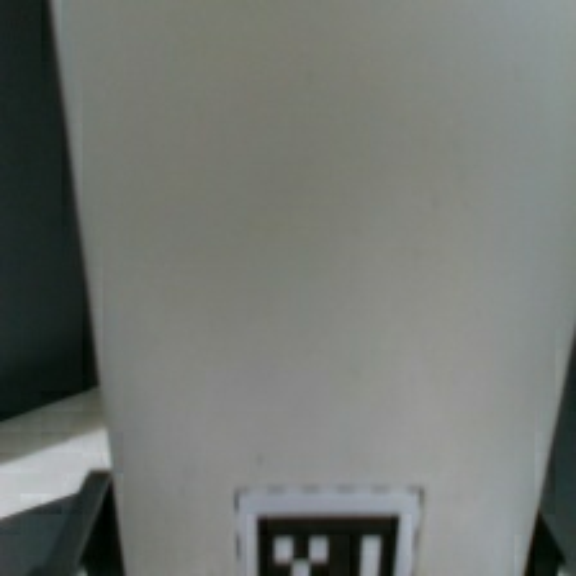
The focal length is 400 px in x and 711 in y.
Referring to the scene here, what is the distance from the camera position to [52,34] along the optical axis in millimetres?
207

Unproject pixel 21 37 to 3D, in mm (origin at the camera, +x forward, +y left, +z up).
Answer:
(206, 137, 70)

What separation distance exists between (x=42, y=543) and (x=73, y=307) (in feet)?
0.371

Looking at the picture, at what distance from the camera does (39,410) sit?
256 mm

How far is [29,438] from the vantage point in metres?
0.242

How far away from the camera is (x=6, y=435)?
24.7cm

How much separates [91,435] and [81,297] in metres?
0.046

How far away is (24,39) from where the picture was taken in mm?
207

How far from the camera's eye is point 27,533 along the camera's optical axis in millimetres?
282

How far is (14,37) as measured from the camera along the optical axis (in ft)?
0.677

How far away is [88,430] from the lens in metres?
0.234

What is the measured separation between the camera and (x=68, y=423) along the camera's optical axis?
0.795 ft

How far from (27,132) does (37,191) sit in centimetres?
1.9

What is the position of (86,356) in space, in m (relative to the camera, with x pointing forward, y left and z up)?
(0.250, 0.126, -0.025)

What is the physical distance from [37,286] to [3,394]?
5.2 centimetres

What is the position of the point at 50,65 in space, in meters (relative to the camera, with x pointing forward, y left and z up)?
(0.210, 0.125, 0.063)
